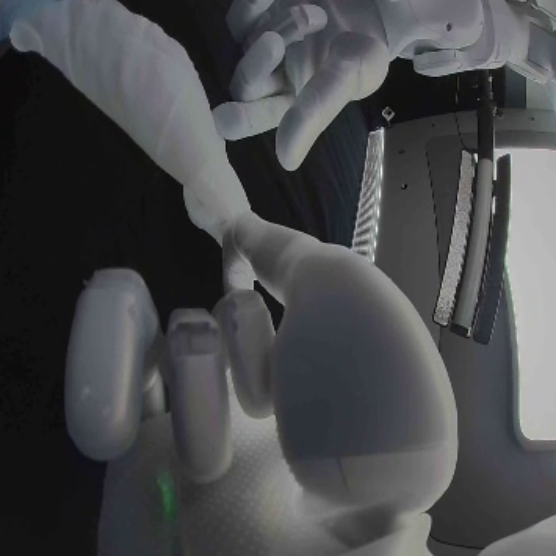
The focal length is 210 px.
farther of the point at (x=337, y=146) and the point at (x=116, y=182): the point at (x=337, y=146)
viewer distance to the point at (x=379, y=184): 1.98 meters
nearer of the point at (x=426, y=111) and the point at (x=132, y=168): the point at (x=132, y=168)
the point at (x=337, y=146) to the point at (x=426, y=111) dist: 1.68 meters
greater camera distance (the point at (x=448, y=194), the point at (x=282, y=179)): the point at (x=448, y=194)
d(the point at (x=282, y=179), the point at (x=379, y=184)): 1.46 meters
